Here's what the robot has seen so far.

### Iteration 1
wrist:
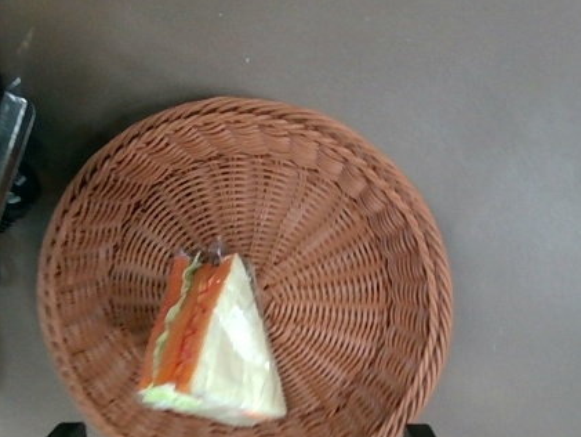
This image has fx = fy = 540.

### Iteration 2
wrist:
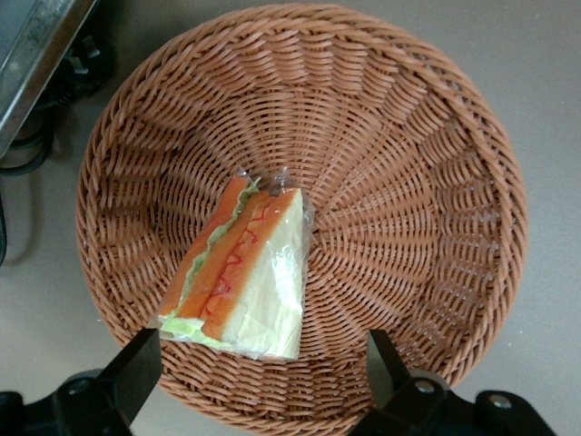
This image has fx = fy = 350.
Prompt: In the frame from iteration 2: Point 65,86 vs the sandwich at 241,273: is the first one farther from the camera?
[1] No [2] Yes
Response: [2] Yes

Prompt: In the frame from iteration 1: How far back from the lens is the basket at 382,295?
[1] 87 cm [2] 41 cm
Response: [2] 41 cm

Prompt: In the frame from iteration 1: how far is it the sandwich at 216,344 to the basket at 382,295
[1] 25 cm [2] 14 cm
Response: [2] 14 cm

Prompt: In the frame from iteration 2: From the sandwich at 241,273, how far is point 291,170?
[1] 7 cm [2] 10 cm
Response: [2] 10 cm

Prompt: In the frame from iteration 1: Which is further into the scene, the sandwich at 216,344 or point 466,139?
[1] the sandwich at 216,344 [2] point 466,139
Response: [2] point 466,139

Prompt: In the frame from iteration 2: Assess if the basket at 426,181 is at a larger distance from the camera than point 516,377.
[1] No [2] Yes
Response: [1] No

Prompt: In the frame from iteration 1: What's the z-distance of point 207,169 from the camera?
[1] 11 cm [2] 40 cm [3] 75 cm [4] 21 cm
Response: [2] 40 cm

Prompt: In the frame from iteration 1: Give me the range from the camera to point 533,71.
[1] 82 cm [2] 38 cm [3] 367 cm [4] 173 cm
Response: [2] 38 cm

